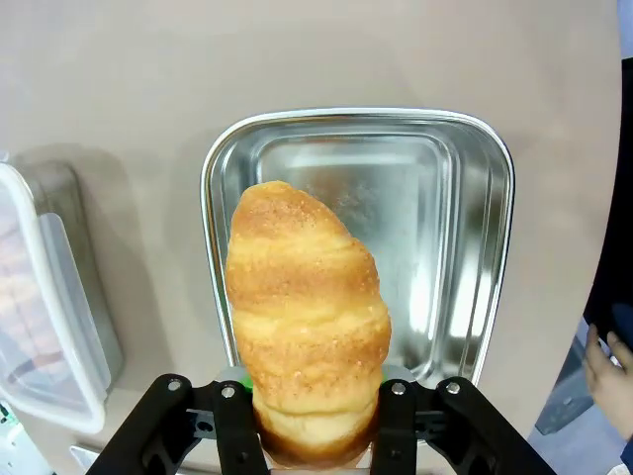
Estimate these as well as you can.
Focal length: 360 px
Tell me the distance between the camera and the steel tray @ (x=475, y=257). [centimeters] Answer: 16.5cm
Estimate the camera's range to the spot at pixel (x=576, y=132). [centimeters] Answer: 16.8cm
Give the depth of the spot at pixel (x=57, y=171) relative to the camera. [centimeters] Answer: 17.5cm
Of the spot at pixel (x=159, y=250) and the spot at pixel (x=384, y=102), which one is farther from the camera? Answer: The spot at pixel (x=159, y=250)
